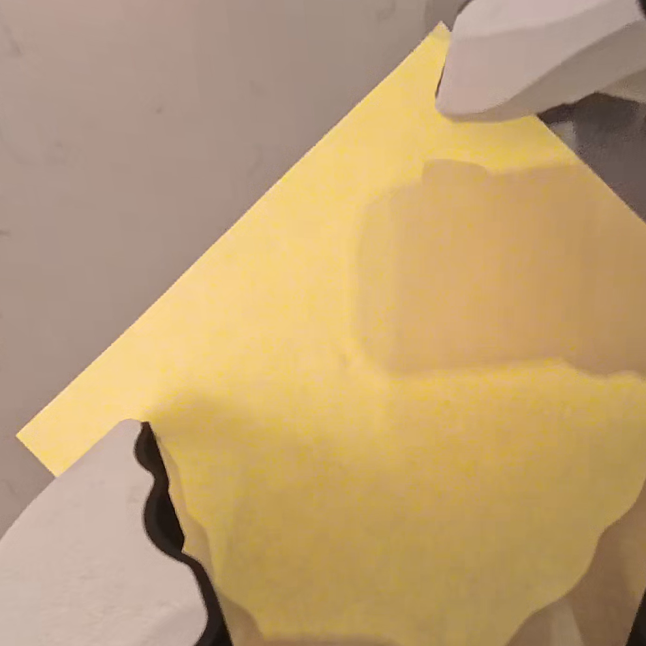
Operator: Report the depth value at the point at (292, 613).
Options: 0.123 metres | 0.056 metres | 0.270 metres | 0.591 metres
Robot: 0.123 metres
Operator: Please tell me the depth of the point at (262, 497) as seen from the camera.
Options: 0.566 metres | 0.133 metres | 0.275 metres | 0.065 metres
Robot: 0.133 metres
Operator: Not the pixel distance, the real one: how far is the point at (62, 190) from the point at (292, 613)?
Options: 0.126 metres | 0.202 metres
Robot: 0.126 metres
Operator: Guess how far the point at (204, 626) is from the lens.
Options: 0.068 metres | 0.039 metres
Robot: 0.068 metres
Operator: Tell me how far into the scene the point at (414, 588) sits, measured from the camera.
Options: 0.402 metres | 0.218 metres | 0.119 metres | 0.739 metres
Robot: 0.119 metres
